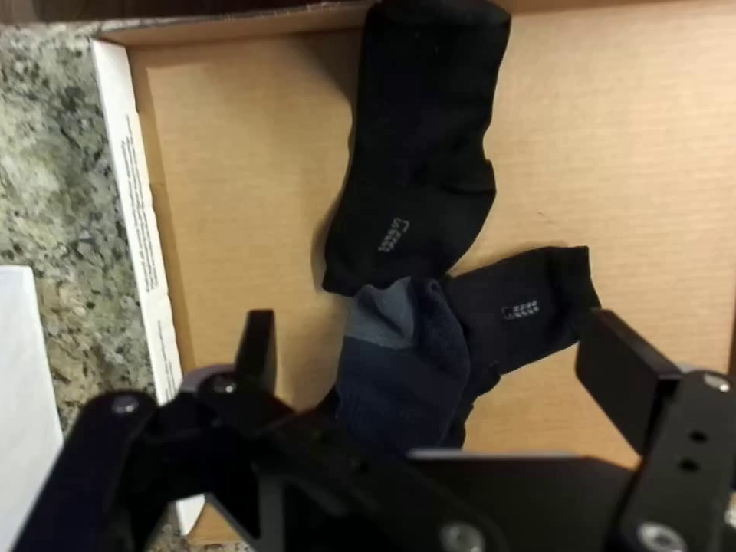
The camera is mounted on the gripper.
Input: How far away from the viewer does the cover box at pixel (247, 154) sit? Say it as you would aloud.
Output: Thirty-four centimetres
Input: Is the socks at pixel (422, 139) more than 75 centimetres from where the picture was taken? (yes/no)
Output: No
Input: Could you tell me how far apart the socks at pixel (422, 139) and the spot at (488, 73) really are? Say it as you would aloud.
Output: Five centimetres
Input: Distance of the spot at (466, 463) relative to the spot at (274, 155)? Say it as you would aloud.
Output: Twenty-eight centimetres
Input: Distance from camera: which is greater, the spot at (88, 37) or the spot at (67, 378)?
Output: The spot at (67, 378)
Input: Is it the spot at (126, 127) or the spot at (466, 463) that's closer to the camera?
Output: The spot at (466, 463)
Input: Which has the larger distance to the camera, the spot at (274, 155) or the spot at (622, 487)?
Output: The spot at (274, 155)
